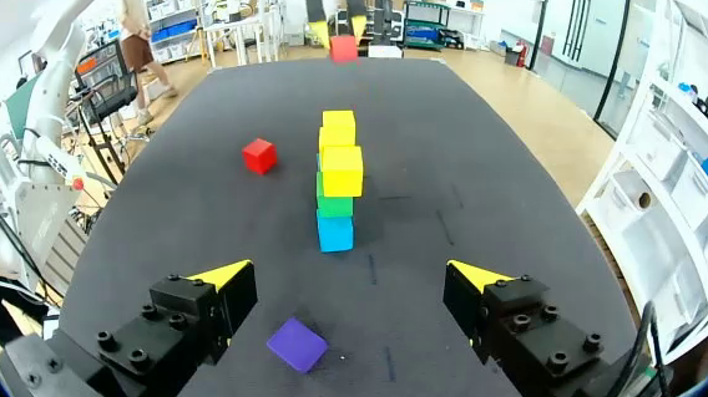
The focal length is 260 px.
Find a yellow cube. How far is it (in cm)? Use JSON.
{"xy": [342, 162], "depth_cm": 20.1}
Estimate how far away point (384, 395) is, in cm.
14.1
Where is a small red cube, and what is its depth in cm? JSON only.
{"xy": [258, 153], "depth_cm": 30.5}
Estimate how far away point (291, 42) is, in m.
3.60
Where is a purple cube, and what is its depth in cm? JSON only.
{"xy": [294, 342], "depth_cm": 14.9}
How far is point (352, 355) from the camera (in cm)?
16.7
